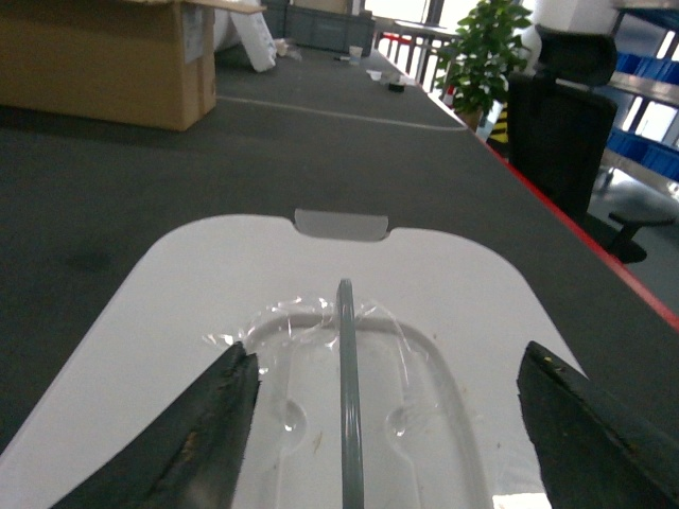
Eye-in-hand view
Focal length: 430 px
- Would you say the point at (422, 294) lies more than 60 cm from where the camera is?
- Nope
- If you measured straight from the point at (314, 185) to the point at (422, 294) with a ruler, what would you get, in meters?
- 0.588 m
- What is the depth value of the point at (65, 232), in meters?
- 0.532 m
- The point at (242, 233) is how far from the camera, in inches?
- 10.3 in
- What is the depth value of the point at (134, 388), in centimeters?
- 16.4 cm
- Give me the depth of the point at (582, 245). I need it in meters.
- 0.750 m
